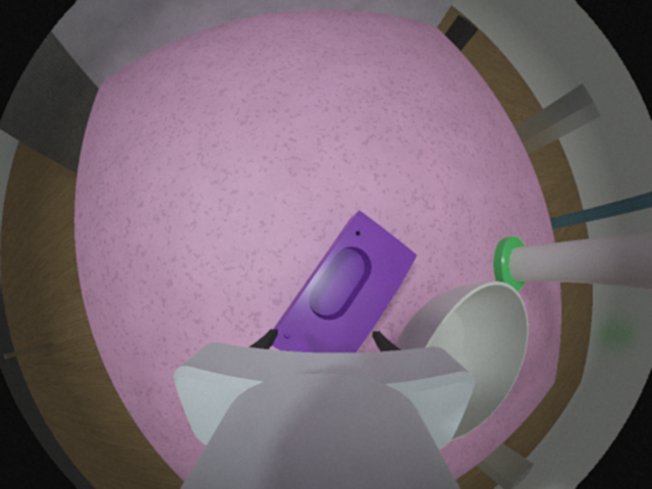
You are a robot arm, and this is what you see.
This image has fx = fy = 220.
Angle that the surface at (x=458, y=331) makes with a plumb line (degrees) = 88
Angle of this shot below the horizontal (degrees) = 80
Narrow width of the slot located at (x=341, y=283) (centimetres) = 3.7
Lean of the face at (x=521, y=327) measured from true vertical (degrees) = 2
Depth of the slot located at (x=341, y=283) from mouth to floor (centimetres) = 2.2
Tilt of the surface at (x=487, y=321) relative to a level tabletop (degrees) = 63
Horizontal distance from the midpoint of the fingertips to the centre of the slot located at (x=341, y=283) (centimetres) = 3.6
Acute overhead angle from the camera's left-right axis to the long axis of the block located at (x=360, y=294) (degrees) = 55
